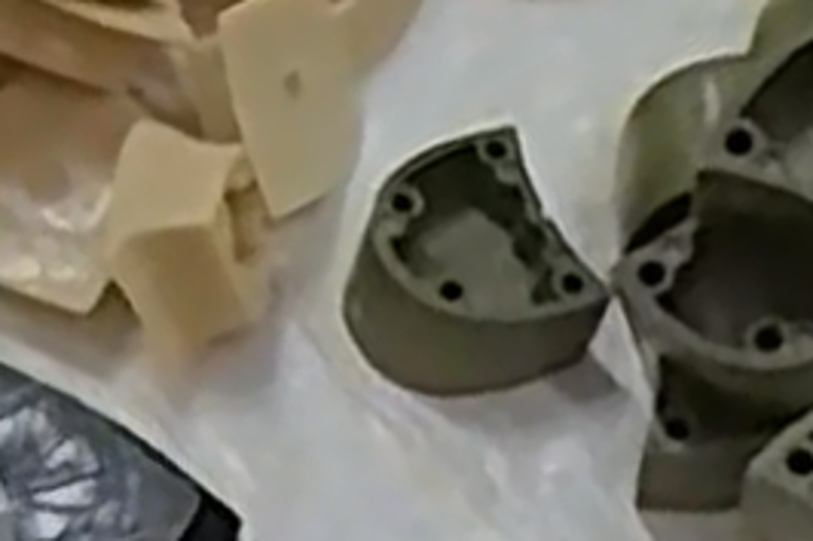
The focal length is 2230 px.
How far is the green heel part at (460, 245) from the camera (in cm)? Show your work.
Edge pixels: (416, 153), (548, 375)
True size ≈ 5.2 cm
Apparent size = √((548 − 416)² + (375 − 153)²) = 258 px
Distance = focal length × true size ÷ apparent size = 2230 × 5.2 ÷ 258 = 44.9 cm
